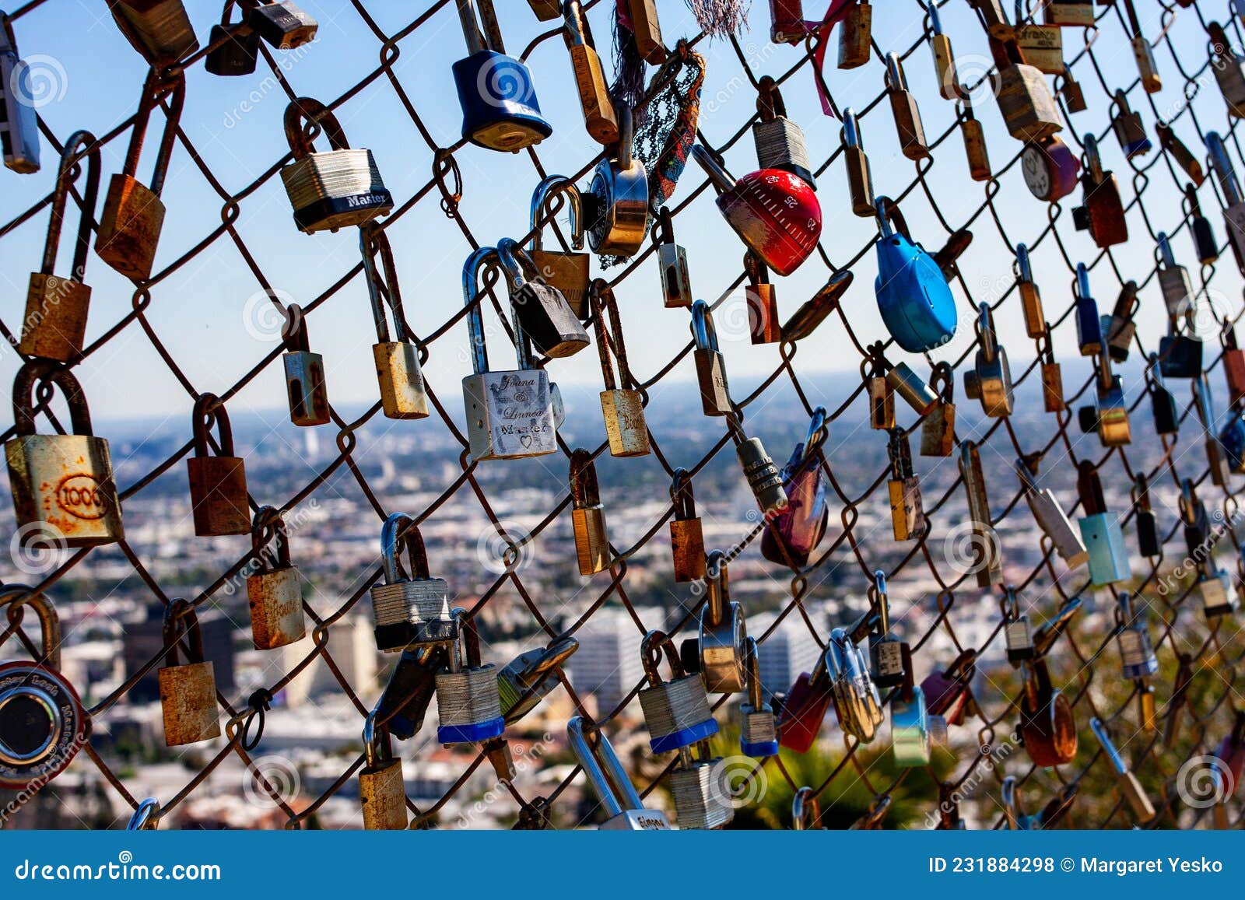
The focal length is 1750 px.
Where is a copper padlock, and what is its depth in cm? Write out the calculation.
Position in the image: (217, 476)
Edges: (207, 393), (223, 533)
Span in the image = sqrt((223 - 207)**2 + (533 - 393)**2) = 141 px
Real span ~ 5.2 cm
Depth = focal length * real span / span in the image = 1750 * 5.2 / 141 = 64.5 cm
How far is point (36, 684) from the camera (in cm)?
60.0
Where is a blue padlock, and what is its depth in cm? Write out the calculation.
Position in the image: (910, 288)
Edges: (881, 197), (931, 348)
Span in the image = sqrt((931 - 881)**2 + (348 - 197)**2) = 159 px
Real span ~ 7.6 cm
Depth = focal length * real span / span in the image = 1750 * 7.6 / 159 = 83.6 cm
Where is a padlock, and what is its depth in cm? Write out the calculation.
Position in the image: (62, 292)
Edges: (47, 358), (85, 131)
Span in the image = sqrt((85 - 47)**2 + (358 - 131)**2) = 230 px
Real span ~ 7.9 cm
Depth = focal length * real span / span in the image = 1750 * 7.9 / 230 = 60.1 cm
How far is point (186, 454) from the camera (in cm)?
65.4
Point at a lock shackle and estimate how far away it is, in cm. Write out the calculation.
Position in the image: (61, 196)
Edges: (70, 279), (84, 131)
Span in the image = sqrt((84 - 70)**2 + (279 - 131)**2) = 149 px
Real span ~ 5.2 cm
Depth = focal length * real span / span in the image = 1750 * 5.2 / 149 = 61.1 cm
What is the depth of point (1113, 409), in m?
1.054
